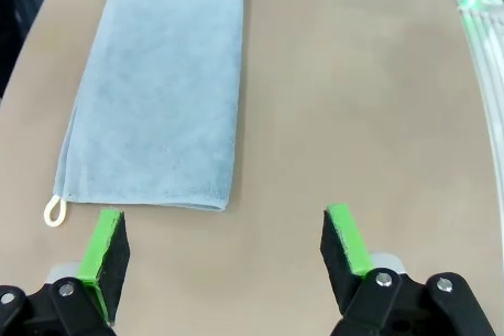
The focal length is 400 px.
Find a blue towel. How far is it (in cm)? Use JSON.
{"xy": [162, 85], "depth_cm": 43.3}
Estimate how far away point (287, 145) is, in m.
0.411
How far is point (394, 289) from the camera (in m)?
0.091
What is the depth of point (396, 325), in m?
0.092
